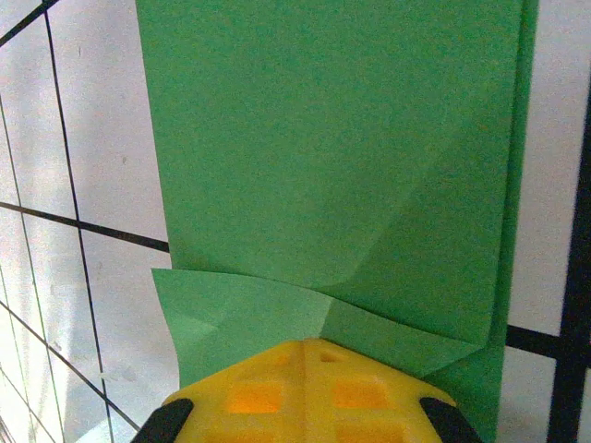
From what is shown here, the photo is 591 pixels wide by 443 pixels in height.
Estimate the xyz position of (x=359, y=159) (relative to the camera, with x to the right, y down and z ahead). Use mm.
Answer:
(13, -14, 75)

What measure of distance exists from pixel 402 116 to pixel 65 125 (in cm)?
16.8

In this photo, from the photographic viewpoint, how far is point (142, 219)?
0.456 ft

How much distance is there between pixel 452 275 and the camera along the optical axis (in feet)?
0.22

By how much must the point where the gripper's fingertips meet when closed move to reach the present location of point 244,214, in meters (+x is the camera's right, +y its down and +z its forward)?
(-0.016, -0.037, 0.008)

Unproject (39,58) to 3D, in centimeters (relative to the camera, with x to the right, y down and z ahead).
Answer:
(-12.6, -8.2, 17.8)

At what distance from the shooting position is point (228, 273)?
0.11 meters

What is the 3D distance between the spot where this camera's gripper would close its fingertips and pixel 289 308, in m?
0.01

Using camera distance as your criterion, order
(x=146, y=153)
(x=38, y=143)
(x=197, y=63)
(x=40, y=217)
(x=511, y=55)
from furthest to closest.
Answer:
(x=40, y=217)
(x=38, y=143)
(x=146, y=153)
(x=197, y=63)
(x=511, y=55)

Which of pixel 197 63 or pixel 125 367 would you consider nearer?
pixel 197 63

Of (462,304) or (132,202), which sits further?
(132,202)

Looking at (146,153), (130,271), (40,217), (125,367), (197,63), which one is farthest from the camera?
(40,217)

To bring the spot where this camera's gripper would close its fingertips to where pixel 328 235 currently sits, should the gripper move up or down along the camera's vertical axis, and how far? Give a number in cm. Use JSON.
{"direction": "up", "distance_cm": 3.2}

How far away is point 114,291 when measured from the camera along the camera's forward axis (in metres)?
0.17

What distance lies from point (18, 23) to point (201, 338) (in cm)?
19.3

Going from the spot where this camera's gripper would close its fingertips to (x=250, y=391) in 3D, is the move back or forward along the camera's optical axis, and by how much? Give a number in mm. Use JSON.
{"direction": "back", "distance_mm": 22}

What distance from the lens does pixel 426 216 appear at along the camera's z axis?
69 mm

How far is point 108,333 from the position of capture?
0.601ft

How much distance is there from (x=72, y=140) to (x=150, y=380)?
0.381ft

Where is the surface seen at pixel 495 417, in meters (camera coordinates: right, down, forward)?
(0.037, 0.036, 0.067)

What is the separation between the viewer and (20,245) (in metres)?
0.27

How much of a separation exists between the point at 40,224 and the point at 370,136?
0.759ft

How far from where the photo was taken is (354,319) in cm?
8.2

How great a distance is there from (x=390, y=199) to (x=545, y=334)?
35mm

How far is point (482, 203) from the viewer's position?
62mm

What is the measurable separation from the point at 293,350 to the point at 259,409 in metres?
0.01

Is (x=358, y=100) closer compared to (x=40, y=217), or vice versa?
(x=358, y=100)
